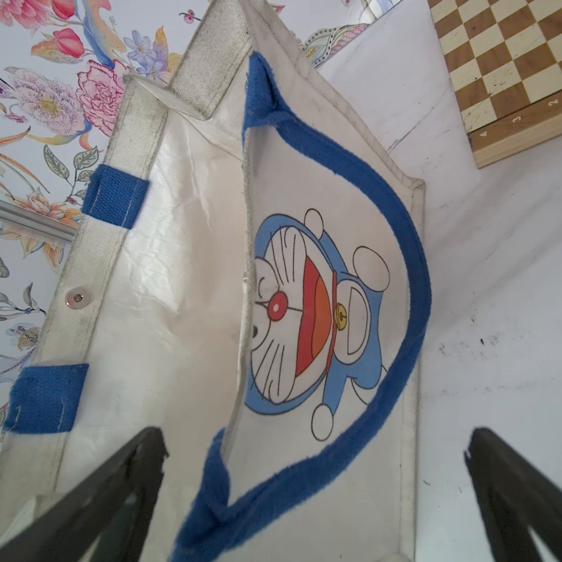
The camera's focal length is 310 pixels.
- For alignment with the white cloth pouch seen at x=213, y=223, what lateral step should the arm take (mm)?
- 94 millimeters left
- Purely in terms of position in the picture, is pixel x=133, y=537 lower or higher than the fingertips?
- lower
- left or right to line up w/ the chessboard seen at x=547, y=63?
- right
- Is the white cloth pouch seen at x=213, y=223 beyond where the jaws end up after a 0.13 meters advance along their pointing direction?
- yes
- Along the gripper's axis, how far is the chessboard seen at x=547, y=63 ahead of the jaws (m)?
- approx. 0.249 meters
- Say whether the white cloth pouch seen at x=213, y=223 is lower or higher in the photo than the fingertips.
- higher
